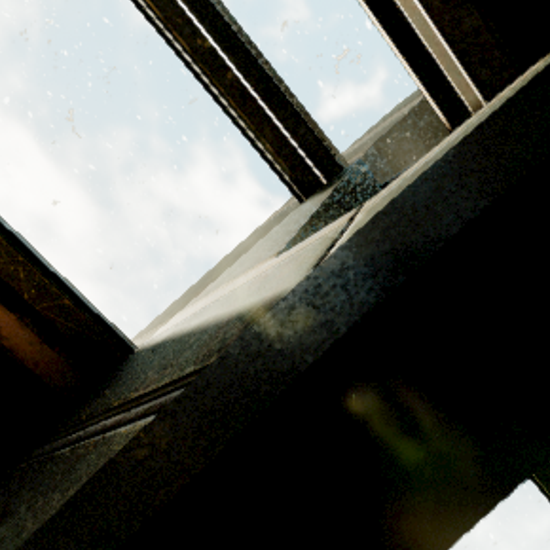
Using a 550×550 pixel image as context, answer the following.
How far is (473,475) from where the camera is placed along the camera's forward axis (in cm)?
62

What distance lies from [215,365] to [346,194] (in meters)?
0.70

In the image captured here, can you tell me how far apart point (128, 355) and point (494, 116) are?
44.4 inches

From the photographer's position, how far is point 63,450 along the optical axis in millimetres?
1184

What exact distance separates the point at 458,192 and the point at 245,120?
0.93 metres

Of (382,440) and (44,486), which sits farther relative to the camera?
(44,486)

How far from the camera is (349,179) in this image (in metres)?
1.41

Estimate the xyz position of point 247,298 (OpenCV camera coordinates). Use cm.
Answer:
(-4, 5, 107)

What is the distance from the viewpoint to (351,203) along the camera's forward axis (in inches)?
54.7

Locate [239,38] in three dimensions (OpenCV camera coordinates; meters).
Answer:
(-0.07, -0.51, 1.44)

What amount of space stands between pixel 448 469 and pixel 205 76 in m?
1.15

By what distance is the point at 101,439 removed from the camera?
3.30 ft

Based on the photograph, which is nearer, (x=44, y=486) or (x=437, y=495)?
(x=437, y=495)

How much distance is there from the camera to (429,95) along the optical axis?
127cm

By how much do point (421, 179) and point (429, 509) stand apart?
0.43 meters

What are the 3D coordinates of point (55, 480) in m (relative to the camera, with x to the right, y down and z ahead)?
(-0.36, 0.34, 1.00)

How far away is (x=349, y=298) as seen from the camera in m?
0.65

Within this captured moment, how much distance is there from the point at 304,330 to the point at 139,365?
2.55 ft

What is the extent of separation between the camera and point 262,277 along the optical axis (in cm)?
113

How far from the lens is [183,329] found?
132 centimetres
